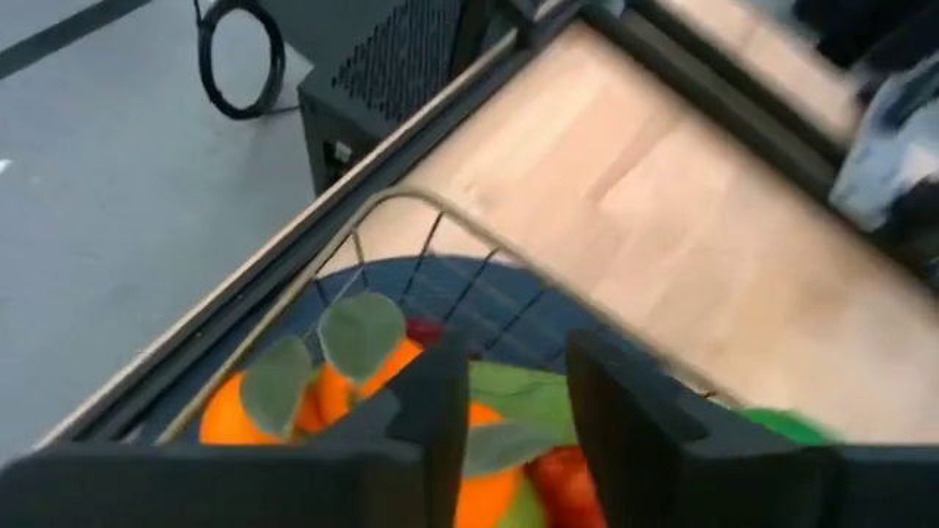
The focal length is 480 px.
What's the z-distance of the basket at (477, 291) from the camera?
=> around 326 mm
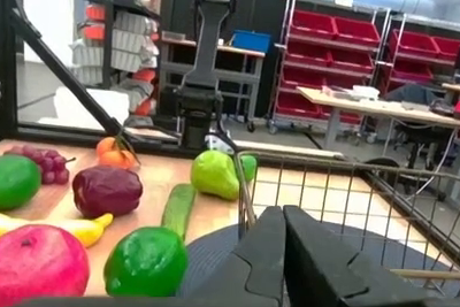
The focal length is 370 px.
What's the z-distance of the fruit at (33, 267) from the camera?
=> around 273 mm
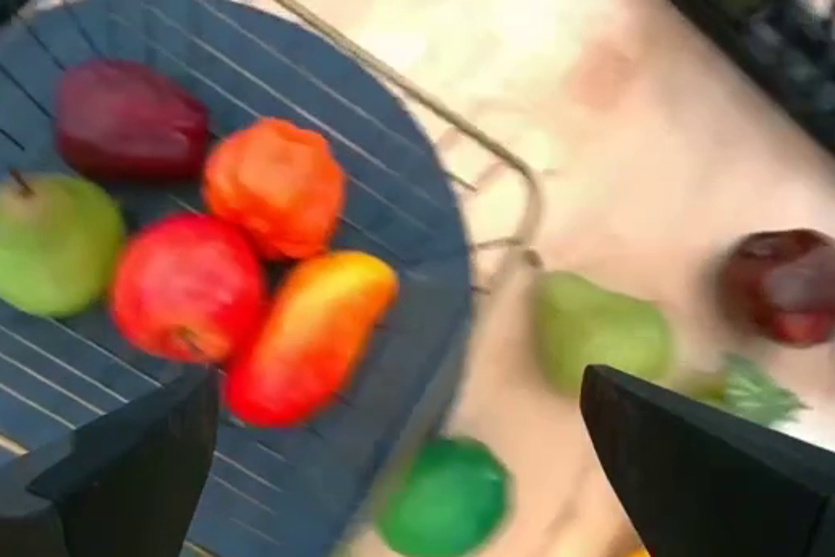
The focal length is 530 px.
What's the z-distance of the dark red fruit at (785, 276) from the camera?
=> around 352 mm
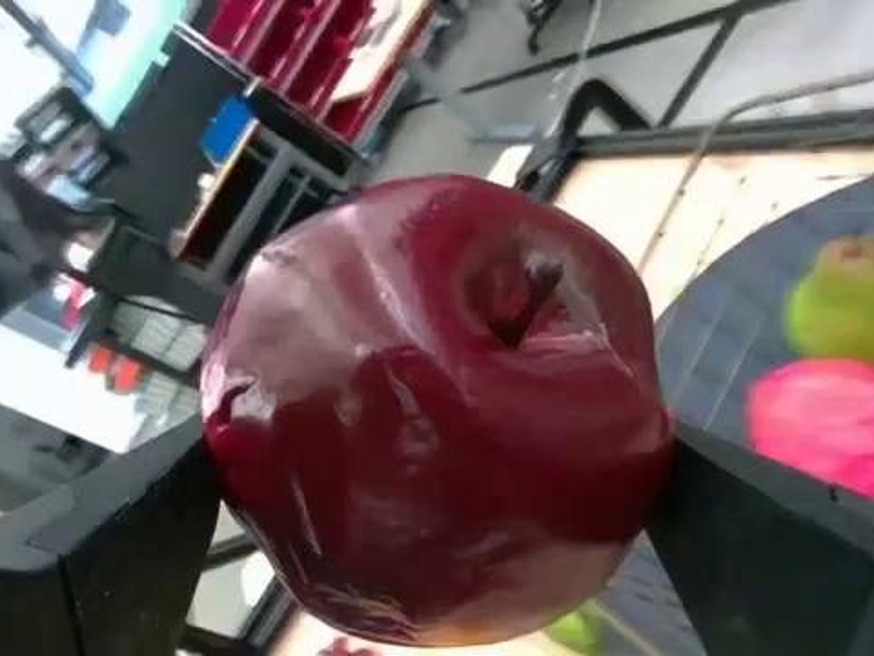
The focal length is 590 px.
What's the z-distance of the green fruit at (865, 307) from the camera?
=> around 281 mm
